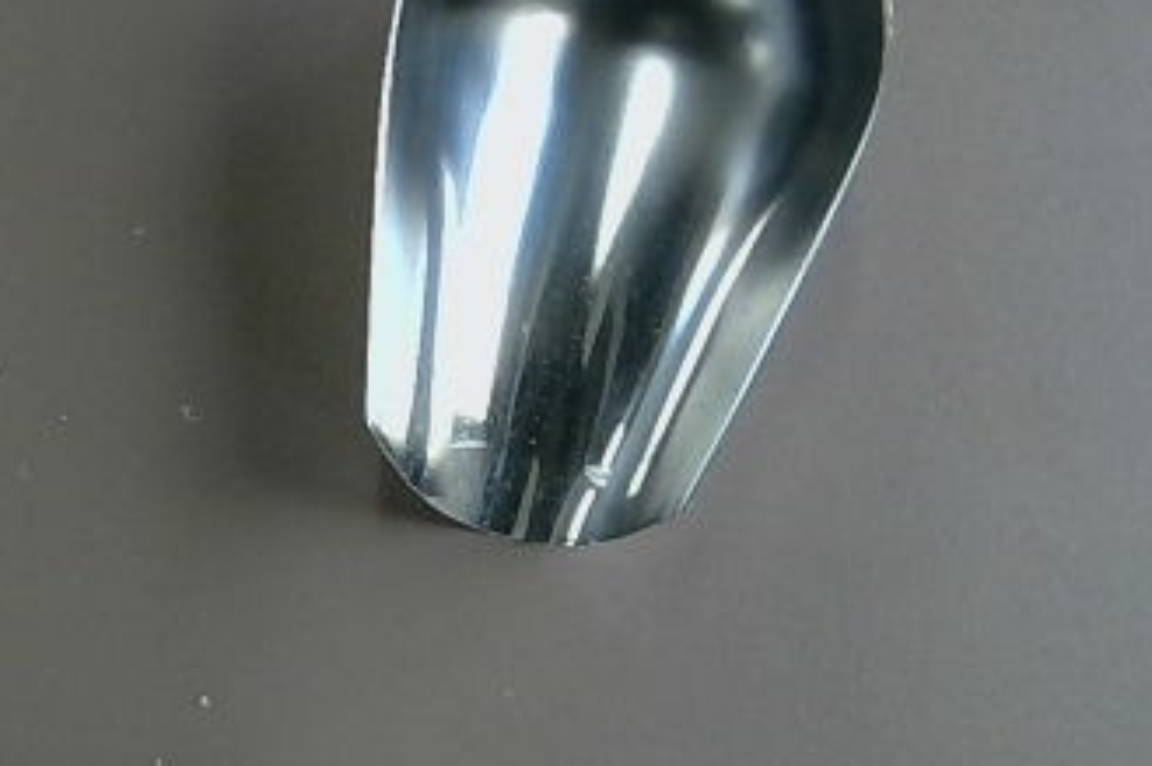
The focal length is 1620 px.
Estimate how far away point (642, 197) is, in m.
0.336
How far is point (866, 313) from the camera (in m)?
0.345
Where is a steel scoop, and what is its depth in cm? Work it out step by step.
Pixel: (642, 1)
Opposite edges: (385, 80), (861, 143)
Apparent size = sqrt((861 - 385)**2 + (143 - 80)**2) = 480 px
Actual size ~ 9.4 cm
Depth = focal length * actual size / apparent size = 1620 * 9.4 / 480 = 31.7 cm
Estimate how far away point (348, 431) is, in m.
0.350
